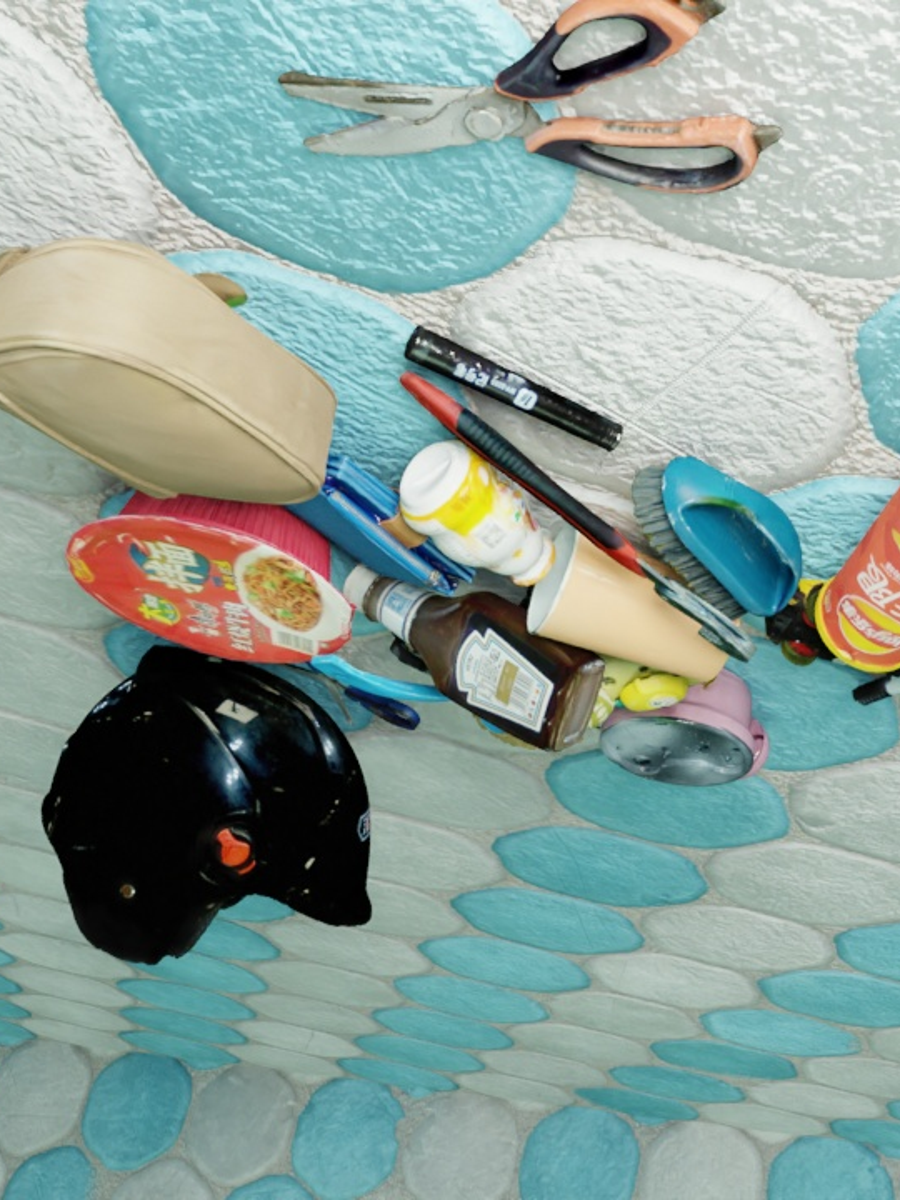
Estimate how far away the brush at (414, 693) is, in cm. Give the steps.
Edge pixels: (311, 667), (582, 736)
Physical size across the line of sight: about 21.0 cm
Size in the image = sqrt((582 - 311)^2 + (736 - 667)^2) = 280 px
Focal length: about 1530 px
Distance from the camera = focal length * physical size / size in the image = 1530 * 21.0 / 280 = 114.8 cm
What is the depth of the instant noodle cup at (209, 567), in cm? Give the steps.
Edge pixels: (68, 568), (348, 602)
Physical size across the line of sight: about 19.1 cm
Size in the image = sqrt((348 - 68)^2 + (602 - 568)^2) = 282 px
Distance from the camera = focal length * physical size / size in the image = 1530 * 19.1 / 282 = 103.6 cm
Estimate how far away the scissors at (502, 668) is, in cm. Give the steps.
Edge pixels: (400, 639), (540, 730)
Physical size across the line of sight: about 12.3 cm
Size in the image = sqrt((540 - 400)^2 + (730 - 639)^2) = 167 px
Distance from the camera = focal length * physical size / size in the image = 1530 * 12.3 / 167 = 112.7 cm
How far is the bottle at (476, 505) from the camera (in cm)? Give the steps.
Edge pixels: (408, 462), (549, 569)
Physical size across the line of sight: about 10.8 cm
Size in the image = sqrt((549 - 408)^2 + (569 - 462)^2) = 177 px
Distance from the camera = focal length * physical size / size in the image = 1530 * 10.8 / 177 = 93.4 cm
